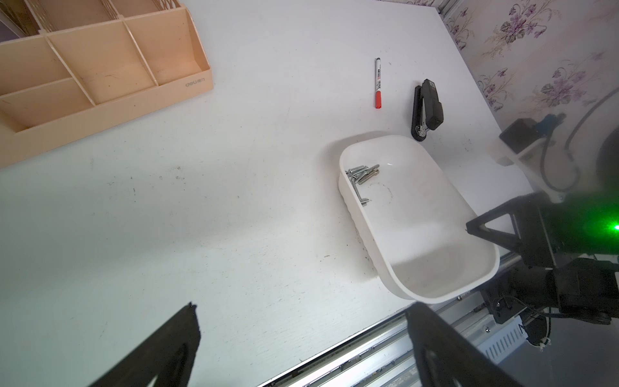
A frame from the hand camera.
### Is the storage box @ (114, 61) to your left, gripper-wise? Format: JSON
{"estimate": true}

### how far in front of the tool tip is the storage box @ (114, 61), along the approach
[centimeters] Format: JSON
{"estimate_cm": 28.9}

